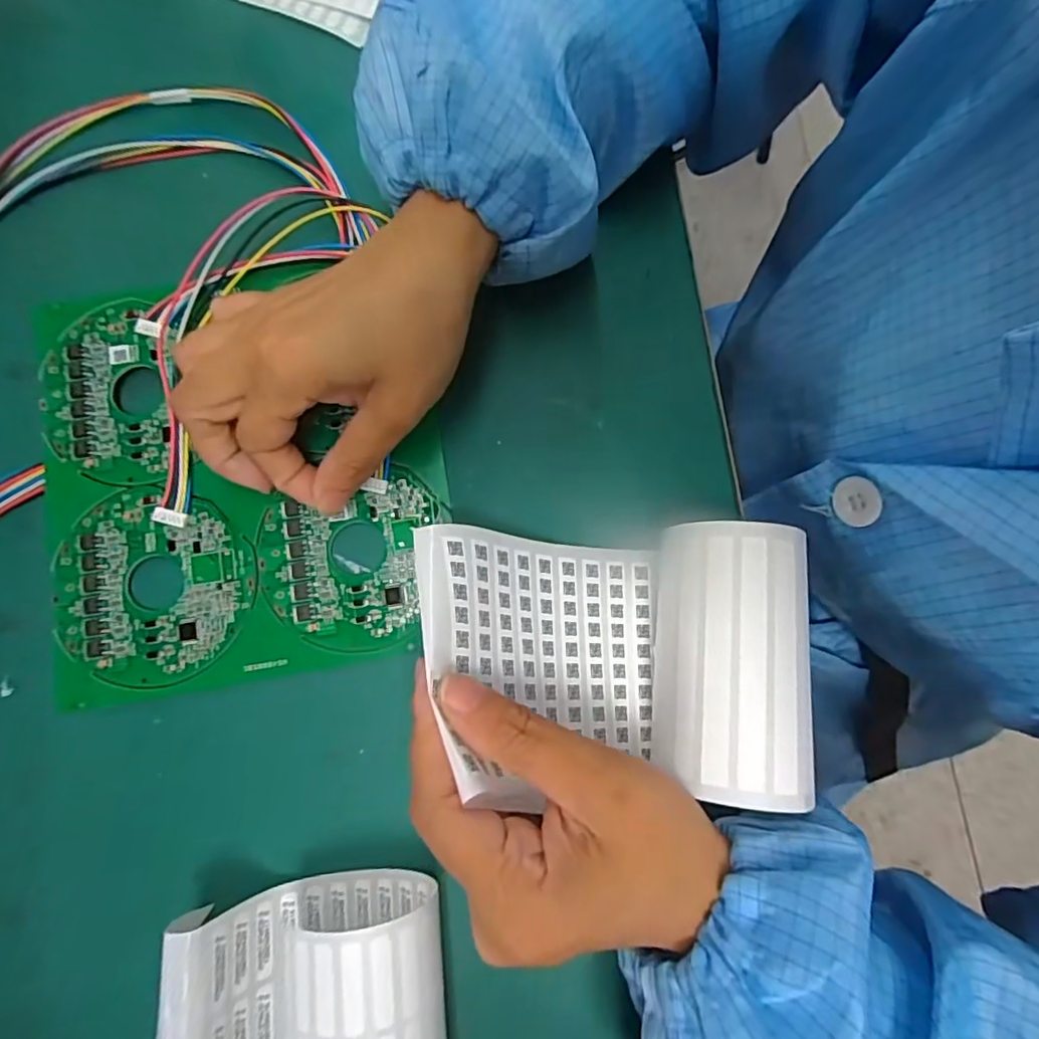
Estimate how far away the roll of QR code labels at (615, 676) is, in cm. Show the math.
Opposite edges: (424, 666), (809, 666)
Physical size ≈ 13.5 cm
Size in pixels = 809 - 424 = 385 px
Focal length ≈ 580 px
Distance = focal length · physical size / size in pixels = 580 · 13.5 / 385 = 20.3 cm
